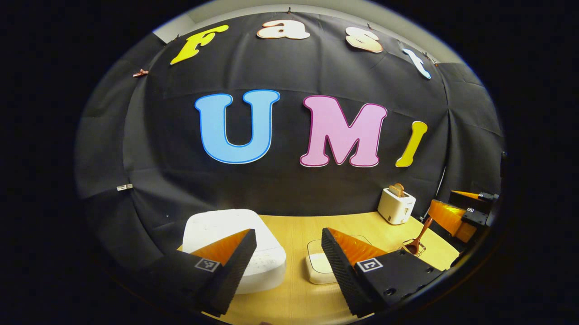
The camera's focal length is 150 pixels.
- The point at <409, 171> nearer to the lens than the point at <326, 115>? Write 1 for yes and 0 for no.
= 0
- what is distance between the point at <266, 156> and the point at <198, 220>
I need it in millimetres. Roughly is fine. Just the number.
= 364
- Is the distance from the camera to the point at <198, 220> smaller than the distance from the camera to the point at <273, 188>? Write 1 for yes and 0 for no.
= 1
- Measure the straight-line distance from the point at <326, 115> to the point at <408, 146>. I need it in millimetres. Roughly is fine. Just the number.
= 471
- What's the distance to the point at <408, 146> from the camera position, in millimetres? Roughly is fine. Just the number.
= 533
